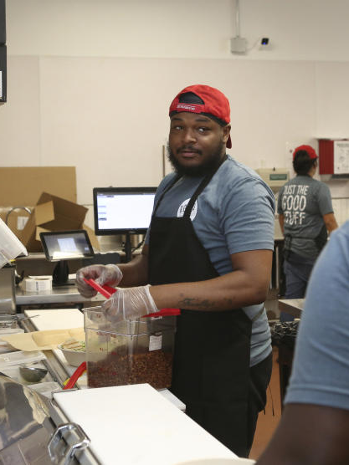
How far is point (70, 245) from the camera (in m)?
4.223
